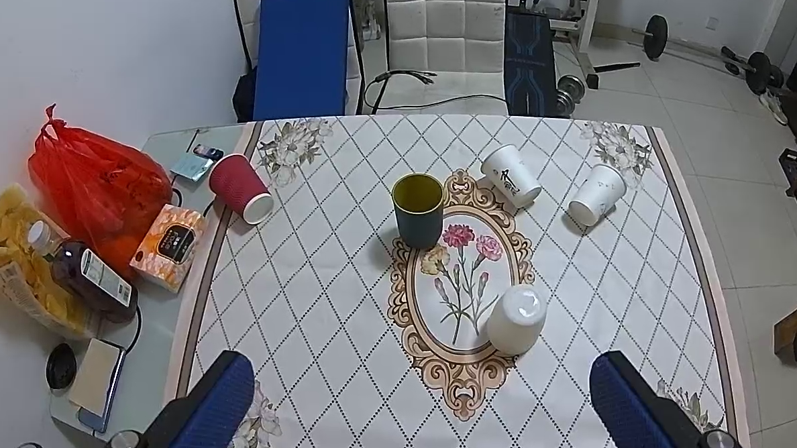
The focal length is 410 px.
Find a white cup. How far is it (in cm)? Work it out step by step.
Position in the image: (503, 165)
Edge pixels: (493, 153), (535, 198)
Size in the image = √((535 - 493)² + (198 - 153)²) = 62 px
True size ≈ 10.2 cm
Distance from the camera = focal length · true size / size in the image = 410 · 10.2 / 62 = 67.5 cm
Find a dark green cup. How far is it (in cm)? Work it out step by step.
Position in the image: (417, 192)
Edge pixels: (417, 174), (417, 249)
Size in the image = 249 - 174 = 75 px
True size ≈ 11.5 cm
Distance from the camera = focal length · true size / size in the image = 410 · 11.5 / 75 = 62.9 cm
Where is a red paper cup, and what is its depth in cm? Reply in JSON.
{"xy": [235, 180], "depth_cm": 65.3}
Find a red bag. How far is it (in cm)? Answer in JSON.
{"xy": [104, 190], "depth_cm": 57.0}
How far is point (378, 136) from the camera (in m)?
0.79
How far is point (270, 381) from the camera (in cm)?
54.0
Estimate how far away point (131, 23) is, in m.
0.70
